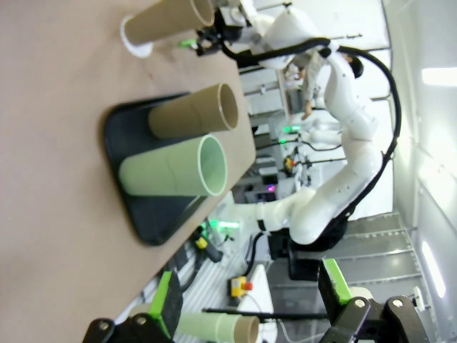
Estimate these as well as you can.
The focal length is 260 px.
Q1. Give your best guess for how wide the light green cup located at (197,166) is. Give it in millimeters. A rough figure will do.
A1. 71 millimetres

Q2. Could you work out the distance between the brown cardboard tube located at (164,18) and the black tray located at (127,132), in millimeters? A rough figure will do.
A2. 209 millimetres

